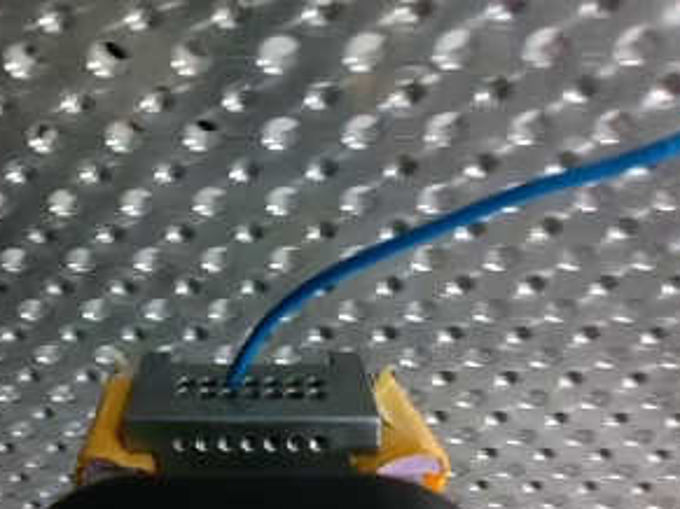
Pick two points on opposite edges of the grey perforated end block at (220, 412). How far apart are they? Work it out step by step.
True size ≈ 3.9 cm
Endpoints: (127, 412), (375, 412)
Size in the image = 375 - 127 = 248 px
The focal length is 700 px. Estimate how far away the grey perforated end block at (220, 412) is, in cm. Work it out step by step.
Distance = focal length * true size / size in the image = 700 * 3.9 / 248 = 11.0 cm
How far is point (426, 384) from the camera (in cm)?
23.2
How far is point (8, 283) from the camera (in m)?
0.213
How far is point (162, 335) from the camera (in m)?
0.224
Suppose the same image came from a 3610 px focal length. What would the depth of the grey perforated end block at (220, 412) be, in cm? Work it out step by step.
Distance = focal length * true size / size in the image = 3610 * 3.9 / 248 = 56.8 cm
